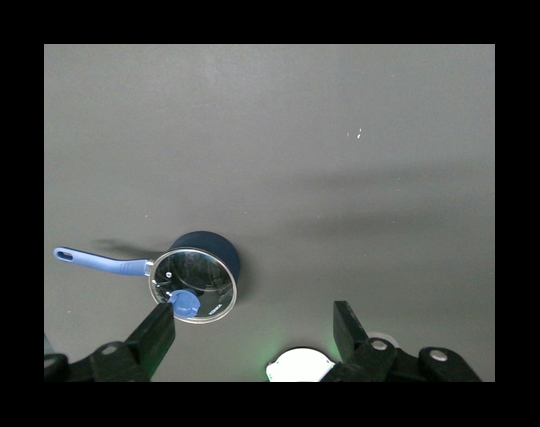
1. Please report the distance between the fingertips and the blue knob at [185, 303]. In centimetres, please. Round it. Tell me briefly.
The straight-line distance between the gripper tips and the blue knob at [185, 303] is 40 centimeters.
